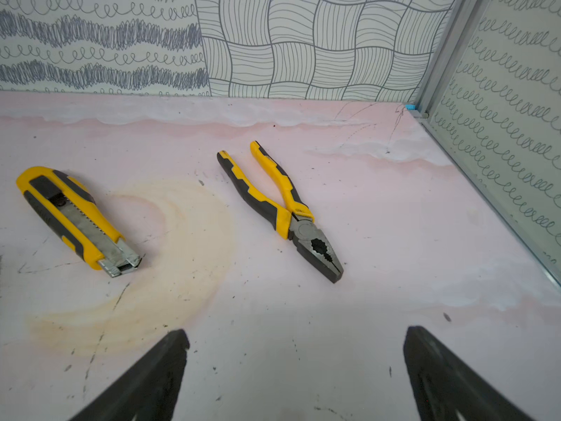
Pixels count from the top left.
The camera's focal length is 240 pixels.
How much distance separates the camera from the yellow utility knife located at column 76, row 218? Round it.
20 cm

How far are point column 276, row 382 and the yellow utility knife located at column 76, row 218 from each other? Round it.
19 cm

Please report the distance between the lens and point column 528, row 289. Round it.
19 cm

Estimate the distance between the camera and point column 358, row 221. Round it.
23 cm

How far back from the lens is point column 84, row 244? Round it.
18 cm

What is the distance between the camera and point column 353, row 208? Round it.
24 cm

what depth is point column 276, row 382 at
Round it.
14 cm

